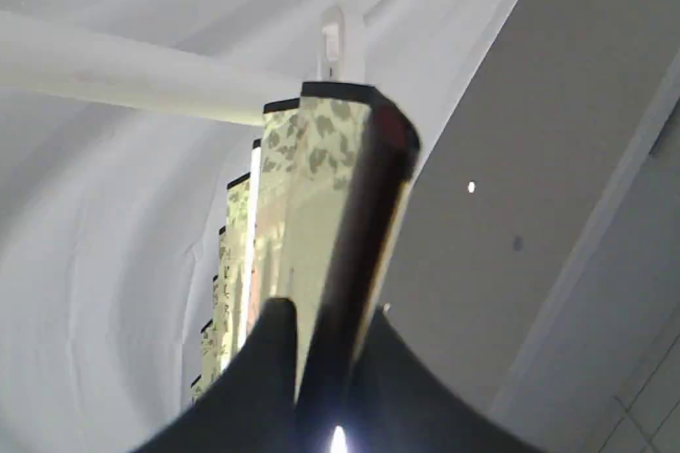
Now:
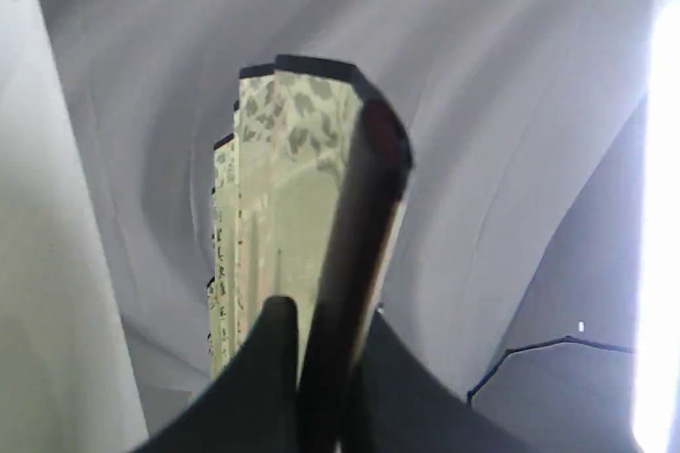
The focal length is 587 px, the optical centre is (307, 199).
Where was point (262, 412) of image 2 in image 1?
on the gripper
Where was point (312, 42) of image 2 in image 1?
[99, 138]
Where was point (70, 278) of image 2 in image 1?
out of view
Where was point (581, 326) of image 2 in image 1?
hidden
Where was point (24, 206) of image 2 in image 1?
out of view
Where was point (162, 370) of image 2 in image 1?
out of view
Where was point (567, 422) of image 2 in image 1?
out of view
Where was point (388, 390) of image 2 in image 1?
on the gripper
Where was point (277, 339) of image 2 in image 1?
on the gripper
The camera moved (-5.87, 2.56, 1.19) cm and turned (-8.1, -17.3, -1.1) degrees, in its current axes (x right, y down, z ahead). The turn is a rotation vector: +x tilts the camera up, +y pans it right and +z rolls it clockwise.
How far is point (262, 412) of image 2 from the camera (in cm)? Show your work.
Same point in image 1: it moves with the camera, so can't triangulate
Depth by eye: about 7.5 cm
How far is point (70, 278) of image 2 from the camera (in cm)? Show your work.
Same point in image 1: out of view, so can't triangulate
Depth by eye: about 45.6 cm
